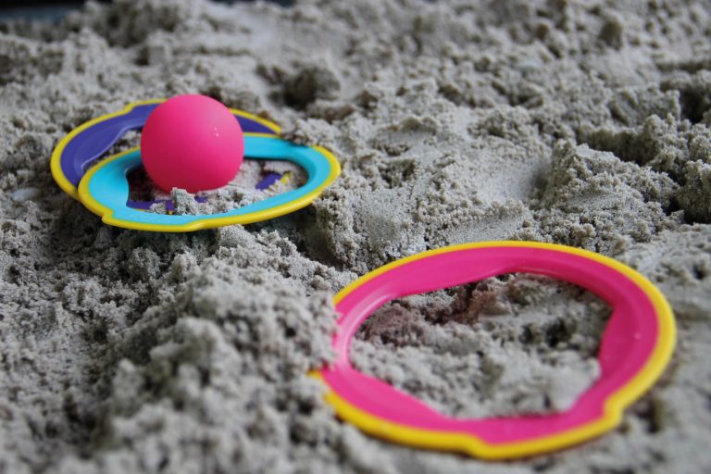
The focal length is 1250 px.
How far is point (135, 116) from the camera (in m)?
0.499
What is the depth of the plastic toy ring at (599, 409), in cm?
38.7
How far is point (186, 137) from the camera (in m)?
0.469
